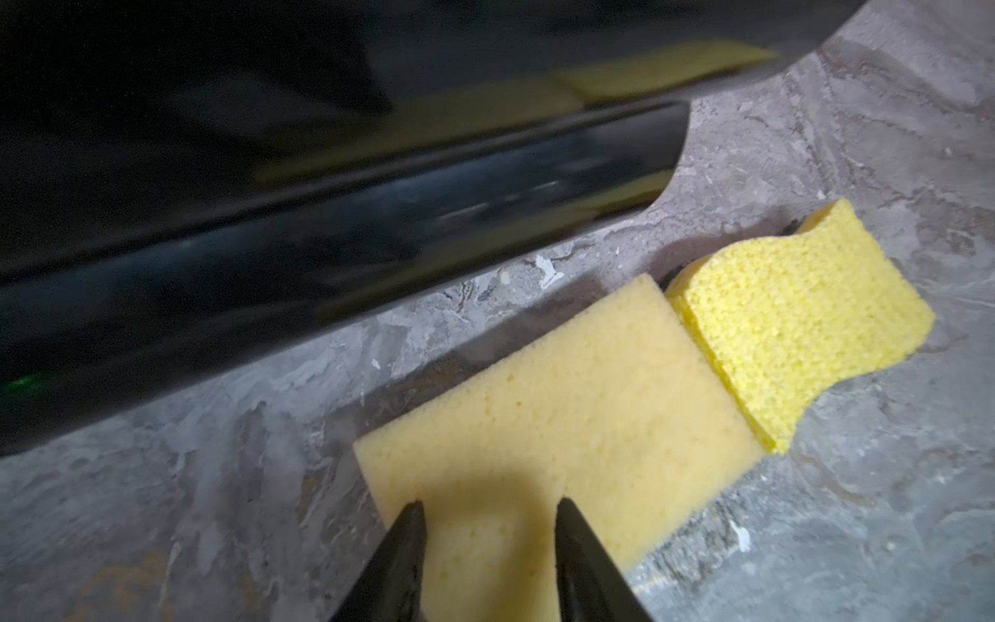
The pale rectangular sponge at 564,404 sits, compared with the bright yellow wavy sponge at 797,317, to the left in the photo.
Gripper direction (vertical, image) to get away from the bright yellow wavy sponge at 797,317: down.
